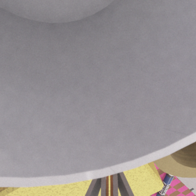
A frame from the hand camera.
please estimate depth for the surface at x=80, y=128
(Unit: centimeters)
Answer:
5.6
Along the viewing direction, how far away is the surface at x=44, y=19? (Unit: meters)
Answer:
0.107
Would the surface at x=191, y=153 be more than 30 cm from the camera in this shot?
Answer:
No.
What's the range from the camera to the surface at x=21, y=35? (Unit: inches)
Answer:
3.5
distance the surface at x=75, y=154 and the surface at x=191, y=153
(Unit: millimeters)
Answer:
110
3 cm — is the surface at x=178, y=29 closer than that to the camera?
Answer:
No.
